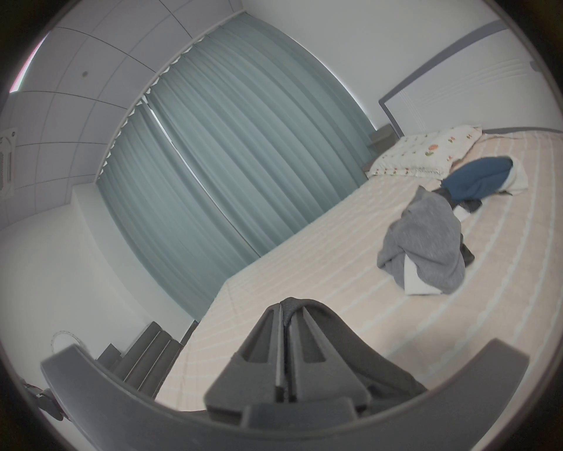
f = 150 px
The distance between the camera and the surface at 379,299 comes out to 292 millimeters.
The surface at 237,288 lies at roughly 979 millimeters from the camera.
Comparing how far the surface at 392,220 and the surface at 304,171 are from the camera, the farther is the surface at 304,171.
Measured from the camera, the surface at 266,208 is 1420 millimeters away.
From the lens, the surface at 337,108 is about 1169 millimeters away.
Measured from the camera, the surface at 381,340 is 212 millimeters away.
Going straight from the surface at 392,220 to the surface at 381,340 covers 414 millimeters.
Taking depth into account, the surface at 237,288 and the surface at 304,171 are 1101 millimeters apart.
